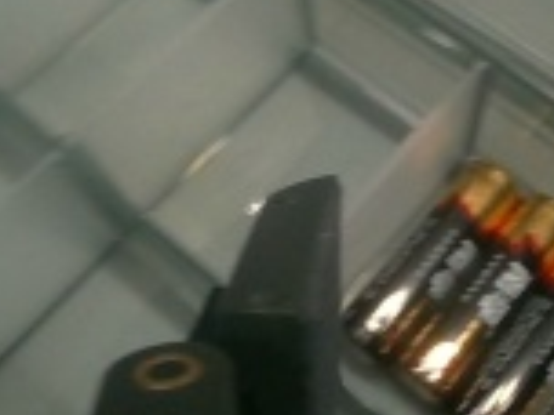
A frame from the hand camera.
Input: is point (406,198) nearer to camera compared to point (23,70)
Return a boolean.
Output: true
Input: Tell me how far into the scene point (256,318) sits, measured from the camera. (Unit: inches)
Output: About 2.9 inches.
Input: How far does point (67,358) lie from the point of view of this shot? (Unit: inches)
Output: Estimated at 7.0 inches.
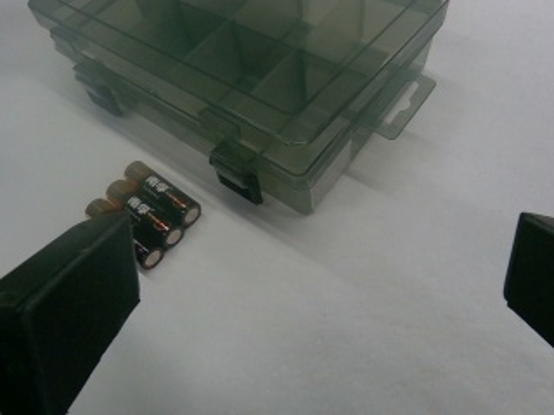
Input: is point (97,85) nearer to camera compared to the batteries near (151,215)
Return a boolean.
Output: false
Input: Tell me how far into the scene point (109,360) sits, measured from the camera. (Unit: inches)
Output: About 6.9 inches.
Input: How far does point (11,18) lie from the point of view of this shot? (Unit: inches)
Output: Estimated at 12.8 inches.
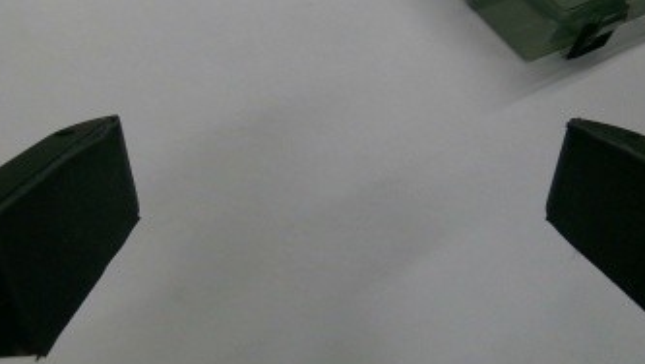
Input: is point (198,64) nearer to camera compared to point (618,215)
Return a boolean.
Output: false
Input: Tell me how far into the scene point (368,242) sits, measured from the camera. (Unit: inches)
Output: About 7.7 inches.
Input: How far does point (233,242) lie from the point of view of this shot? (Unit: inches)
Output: Estimated at 7.5 inches.
